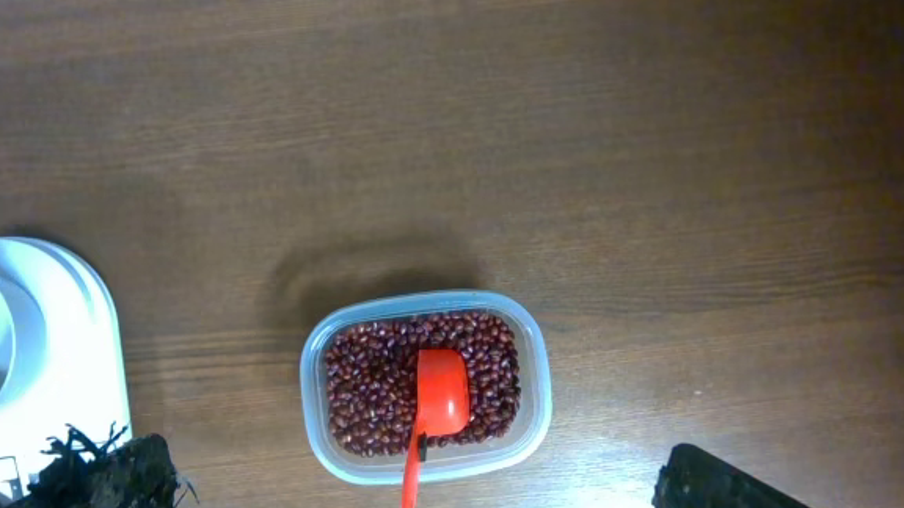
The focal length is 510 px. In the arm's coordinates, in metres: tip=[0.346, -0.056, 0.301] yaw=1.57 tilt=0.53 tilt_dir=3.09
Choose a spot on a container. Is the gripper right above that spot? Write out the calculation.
Container: at (455, 461)
Spot straight below the gripper: (412, 368)
Gap right in the image ≈ 0.029 m
Gap up in the image ≈ -0.059 m
Image right, in the arm's axes = (cos(yaw), sin(yaw)) = (cos(1.57), sin(1.57)) = (0.001, 1.000)
Image up, in the arm's axes = (-sin(yaw), cos(yaw)) = (-1.000, 0.001)
Move = gap right × image right + gap up × image up = 0.029 × (0.001, 1.000) + (-0.059) × (-1.000, 0.001) = (0.059, 0.029) m
Target = tip + move = (0.346, -0.056) + (0.059, 0.029) = (0.405, -0.027) m
Length of the move = √(0.059² + 0.029²) = 0.066 m
Lined up (within 0.02 m)? 0.066 ≥ 0.02, so no
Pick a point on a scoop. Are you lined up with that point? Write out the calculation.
Scoop: at (443, 377)
Spot straight below the gripper: (412, 368)
Gap right in the image ≈ 0.020 m
Gap up in the image ≈ -0.004 m
Image right, in the arm's axes = (cos(yaw), sin(yaw)) = (cos(1.57), sin(1.57)) = (0.001, 1.000)
Image up, in the arm's axes = (-sin(yaw), cos(yaw)) = (-1.000, 0.001)
Move = gap right × image right + gap up × image up = 0.020 × (0.001, 1.000) + (-0.004) × (-1.000, 0.001) = (0.004, 0.020) m
Target = tip + move = (0.346, -0.056) + (0.004, 0.020) = (0.350, -0.036) m
Length of the move = √(0.004² + 0.020²) = 0.02040 m
Lined up (within 0.02 m)? 0.02040 ≥ 0.02, so no
